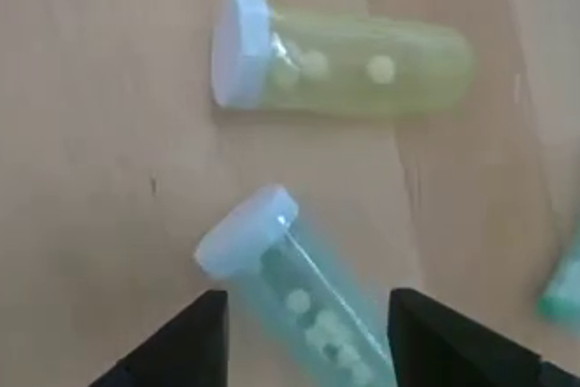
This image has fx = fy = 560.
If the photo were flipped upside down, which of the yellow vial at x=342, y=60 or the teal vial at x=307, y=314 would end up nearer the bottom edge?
the yellow vial
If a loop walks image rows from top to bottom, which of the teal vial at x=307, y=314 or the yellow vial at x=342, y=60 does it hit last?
the teal vial
